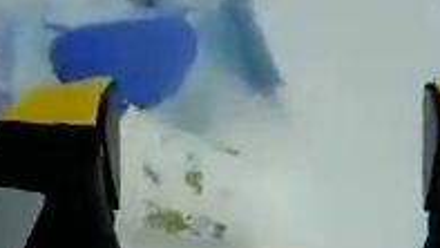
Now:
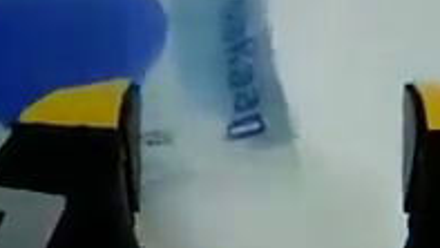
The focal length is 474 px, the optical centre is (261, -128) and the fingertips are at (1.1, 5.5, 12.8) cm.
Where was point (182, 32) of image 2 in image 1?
[210, 47]
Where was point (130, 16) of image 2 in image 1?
[177, 43]
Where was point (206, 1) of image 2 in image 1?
[222, 33]
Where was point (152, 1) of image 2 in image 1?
[190, 32]
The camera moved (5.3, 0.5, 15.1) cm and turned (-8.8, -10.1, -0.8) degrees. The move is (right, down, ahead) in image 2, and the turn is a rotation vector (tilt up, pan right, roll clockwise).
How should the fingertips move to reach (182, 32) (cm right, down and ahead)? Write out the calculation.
In image 1: (210, 47)
Lens distortion: large, but it has little effect on this depth
Corrected for the turn = (210, 47) rotated by (8.8, 10.1, 0.8) degrees = (293, -33)
Parallax in x = 293 - 182 = 111 px
Pixels from centre = 293 - 261 = 32 px
Depth = (focal length × move right - pixels from centre × move ahead) / parallax = (474 × 5.3 - 32 × 15.1) / 111 = (2512.2 - 483.2) / 111 = 2029 / 111 = 18.3 cm
Right of the camera ≈ -3.2 cm
Down from the camera ≈ 6.5 cm
From the fingertips = (right, down, depth) - fingertips = (-3.2, 6.5, 18.3) - (1.1, 5.5, 12.8) = (-4.3, 1.0, 5.5) cm
Between the fingers? no
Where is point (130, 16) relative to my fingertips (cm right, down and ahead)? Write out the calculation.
In image 1: (177, 43)
Lens distortion: large, but it has little effect on this depth
Corrected for the turn = (177, 43) rotated by (8.8, 10.1, 0.8) degrees = (262, -38)
Parallax in x = 262 - 130 = 132 px
Pixels from centre = 262 - 261 = 1 px
Depth = (focal length × move right - pixels from centre × move ahead) / parallax = (474 × 5.3 - 1 × 15.1) / 132 = (2512.2 - 15.1) / 132 = 2497.1 / 132 = 18.9 cm
Right of the camera ≈ -5.6 cm
Down from the camera ≈ 6.1 cm
From the fingertips = (right, down, depth) - fingertips = (-5.6, 6.1, 18.9) - (1.1, 5.5, 12.8) = (-6.7, 0.6, 6.1) cm
Between the fingers? no
